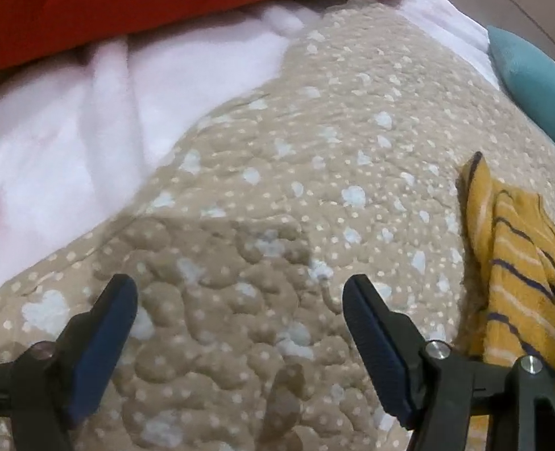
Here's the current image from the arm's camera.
- The point at 364,69 to the point at 402,12, how far? In cm, please. Leave out the unit.
= 45.3
- Check which of the point at 236,74 and the point at 402,12 is farther from the camera.
= point at 402,12
- Say whether the point at 364,69 is located less than 20 cm from the camera that shot this. Return a boolean.
= False
- ok so the point at 34,366 and the point at 479,193, which one is further away from the camera in this shot
= point at 479,193
- What is the distance between the point at 235,396 and the point at 245,150, measured point to point? In cm, please. Leave out the unit.
= 12.3
- Would the point at 235,396 be more than 18 cm from the camera in this shot? Return a boolean.
= False
- Distance from the point at 479,193 to the point at 236,74? In cm, please. Leave out the unit.
= 20.2
